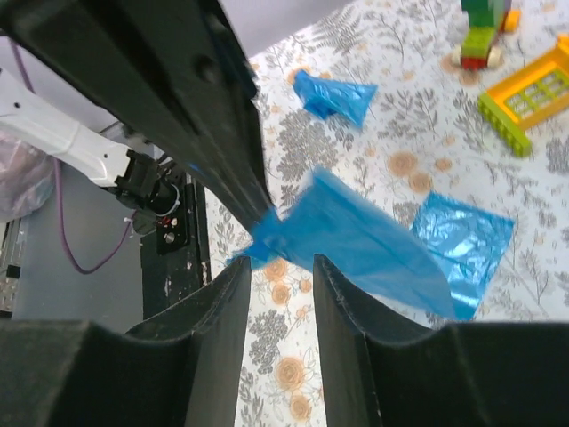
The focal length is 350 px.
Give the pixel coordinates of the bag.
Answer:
(364, 240)

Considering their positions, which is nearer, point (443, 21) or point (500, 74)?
point (500, 74)

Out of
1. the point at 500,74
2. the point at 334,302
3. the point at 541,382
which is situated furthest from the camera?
the point at 500,74

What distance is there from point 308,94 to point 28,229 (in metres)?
0.769

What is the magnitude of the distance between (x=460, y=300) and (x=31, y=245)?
0.921 meters

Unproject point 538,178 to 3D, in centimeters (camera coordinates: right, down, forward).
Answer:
(30.5, -4.7, 41.6)

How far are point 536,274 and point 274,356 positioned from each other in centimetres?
33.2

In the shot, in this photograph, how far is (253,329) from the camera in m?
0.505

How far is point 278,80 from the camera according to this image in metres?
0.669

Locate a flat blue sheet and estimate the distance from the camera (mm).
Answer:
[467,240], 421 mm

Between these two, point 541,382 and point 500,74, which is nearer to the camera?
point 541,382

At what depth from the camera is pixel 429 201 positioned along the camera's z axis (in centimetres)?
45.9

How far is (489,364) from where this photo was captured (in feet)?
0.103

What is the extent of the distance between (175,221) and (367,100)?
1.296 ft

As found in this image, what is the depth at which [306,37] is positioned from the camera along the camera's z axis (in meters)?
0.682

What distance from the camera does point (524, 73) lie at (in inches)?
17.55

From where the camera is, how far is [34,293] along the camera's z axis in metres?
0.759

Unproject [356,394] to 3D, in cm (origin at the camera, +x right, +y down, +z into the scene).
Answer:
(1.3, 3.2, 6.3)

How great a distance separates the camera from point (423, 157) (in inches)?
19.20
